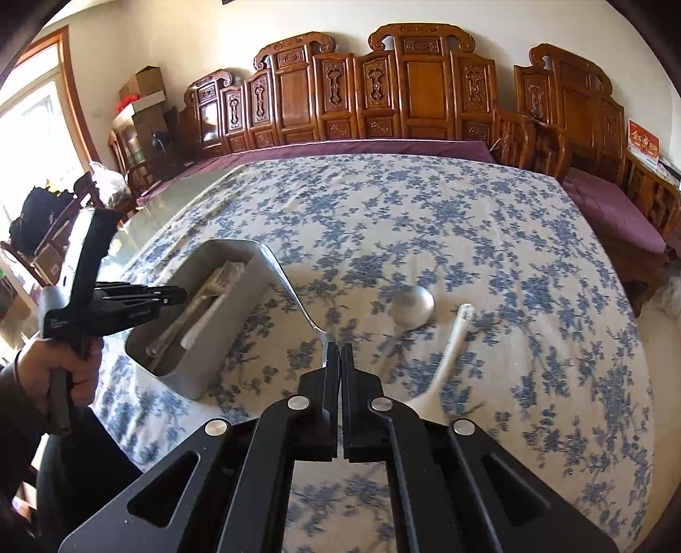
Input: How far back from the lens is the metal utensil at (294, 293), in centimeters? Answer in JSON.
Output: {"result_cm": 32.2}
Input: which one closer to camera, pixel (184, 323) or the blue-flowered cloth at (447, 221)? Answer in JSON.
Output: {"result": "pixel (184, 323)"}
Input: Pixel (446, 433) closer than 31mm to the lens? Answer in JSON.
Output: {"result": false}
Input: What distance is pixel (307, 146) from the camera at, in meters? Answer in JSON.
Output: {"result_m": 1.207}
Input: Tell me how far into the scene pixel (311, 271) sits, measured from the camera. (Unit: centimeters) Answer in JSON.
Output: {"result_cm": 35.1}
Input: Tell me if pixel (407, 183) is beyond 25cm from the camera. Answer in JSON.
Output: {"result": true}
